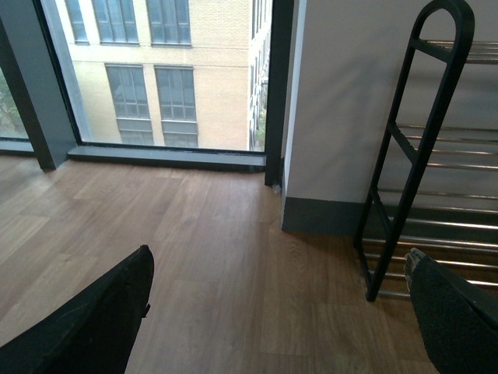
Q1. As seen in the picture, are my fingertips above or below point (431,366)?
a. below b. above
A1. b. above

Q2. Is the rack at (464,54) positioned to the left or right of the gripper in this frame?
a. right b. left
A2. a. right

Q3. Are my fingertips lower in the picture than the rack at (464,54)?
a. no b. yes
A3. b. yes

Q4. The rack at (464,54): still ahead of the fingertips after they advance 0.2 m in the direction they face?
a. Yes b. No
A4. a. Yes

